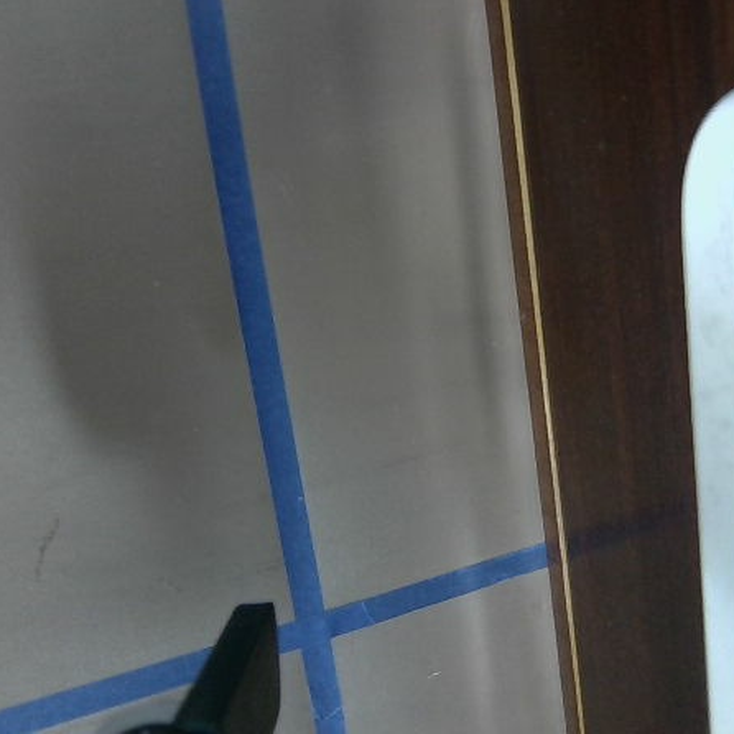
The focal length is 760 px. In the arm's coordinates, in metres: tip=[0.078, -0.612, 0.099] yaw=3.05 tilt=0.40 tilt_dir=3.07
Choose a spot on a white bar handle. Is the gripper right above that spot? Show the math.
White bar handle: pixel (731, 438)
Spot straight below the gripper: (365, 486)
Error right in the picture ~ 0.015 m
Error up in the picture ~ 0.047 m
Picture right, in the arm's axes = (cos(yaw), sin(yaw)) = (cos(3.05), sin(3.05)) = (-0.996, 0.091)
Picture up, in the arm's axes = (-sin(yaw), cos(yaw)) = (-0.091, -0.996)
Move = error right * picture right + error up * picture up = 0.015 * (-0.996, 0.091) + 0.047 * (-0.091, -0.996) = (-0.019, -0.045) m
New position = tip + move = (0.078, -0.612) + (-0.019, -0.045) = (0.059, -0.657) m
Distance to move = sqrt((-0.019)**2 + (-0.045)**2) = 0.049 m
Lined up (within 0.02 m)? 0.049 >= 0.02, so no
